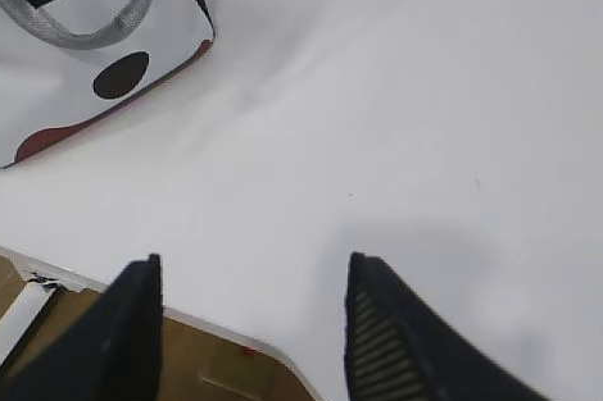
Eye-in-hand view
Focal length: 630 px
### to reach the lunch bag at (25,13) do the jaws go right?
no

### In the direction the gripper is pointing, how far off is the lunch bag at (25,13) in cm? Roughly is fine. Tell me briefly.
Something like 32 cm.

